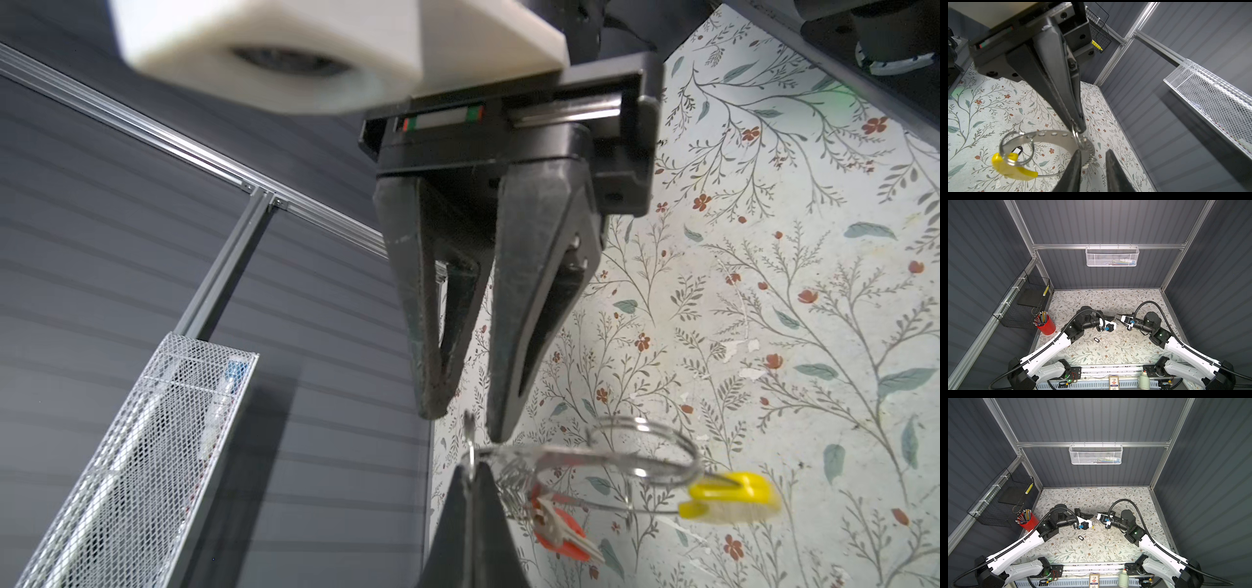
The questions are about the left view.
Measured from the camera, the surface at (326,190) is 752 millimetres away.
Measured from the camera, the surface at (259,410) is 546 millimetres away.
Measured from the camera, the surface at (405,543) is 591 millimetres away.
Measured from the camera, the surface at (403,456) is 662 millimetres away.
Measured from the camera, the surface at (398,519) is 602 millimetres away.
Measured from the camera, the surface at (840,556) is 218 millimetres away.
